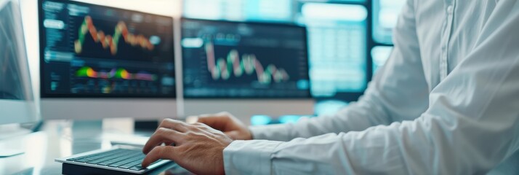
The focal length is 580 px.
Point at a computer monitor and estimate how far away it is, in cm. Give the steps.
Location: (245, 68)
Edge pixels: (182, 59), (307, 76)
Size in pixels = √((307 − 182)² + (76 − 59)²) = 126 px
Real size ≈ 48.0 cm
Distance = focal length × real size ÷ size in pixels = 580 × 48.0 ÷ 126 = 221.0 cm
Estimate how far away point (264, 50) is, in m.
2.23
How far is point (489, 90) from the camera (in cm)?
121.9
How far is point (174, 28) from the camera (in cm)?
206.5
